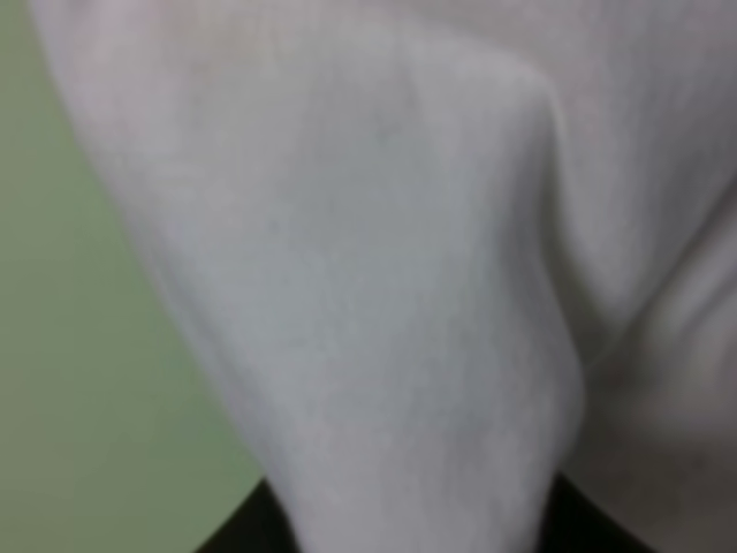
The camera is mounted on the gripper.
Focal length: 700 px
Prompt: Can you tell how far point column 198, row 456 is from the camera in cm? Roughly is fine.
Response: Roughly 23 cm.

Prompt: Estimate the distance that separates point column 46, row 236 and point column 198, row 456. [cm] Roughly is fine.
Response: Looks like 9 cm.

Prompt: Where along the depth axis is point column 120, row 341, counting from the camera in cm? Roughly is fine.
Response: Close to 23 cm.

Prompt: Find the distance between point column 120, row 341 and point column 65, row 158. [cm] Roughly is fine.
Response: 6 cm or so.

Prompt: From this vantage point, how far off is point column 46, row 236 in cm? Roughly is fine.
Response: That's 23 cm.

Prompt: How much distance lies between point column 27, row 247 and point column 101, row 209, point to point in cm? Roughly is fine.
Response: ~3 cm

